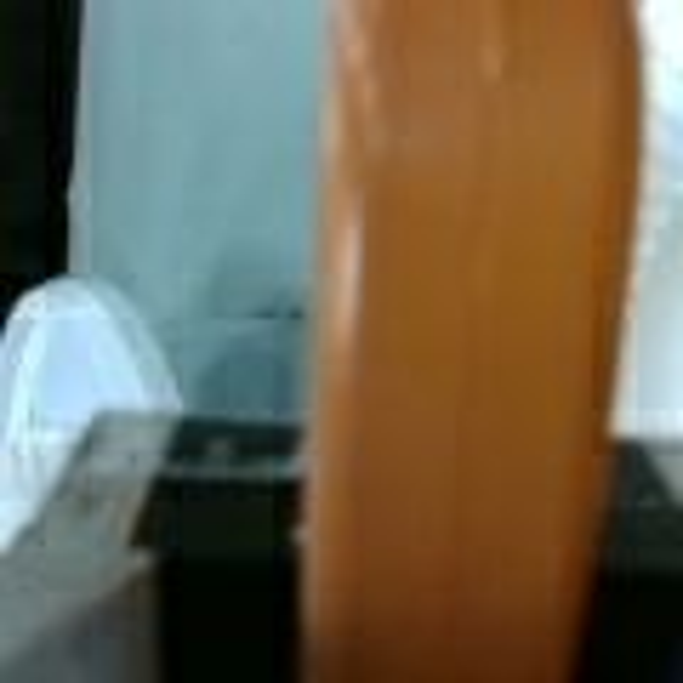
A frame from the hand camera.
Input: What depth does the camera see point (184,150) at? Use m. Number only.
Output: 0.436
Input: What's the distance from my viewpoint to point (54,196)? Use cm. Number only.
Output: 67.6
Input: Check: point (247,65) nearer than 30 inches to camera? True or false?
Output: True.
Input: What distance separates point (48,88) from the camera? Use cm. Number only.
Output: 63.0
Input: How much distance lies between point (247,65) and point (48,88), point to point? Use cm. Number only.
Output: 32.0
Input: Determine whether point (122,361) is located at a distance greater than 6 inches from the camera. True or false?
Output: True.
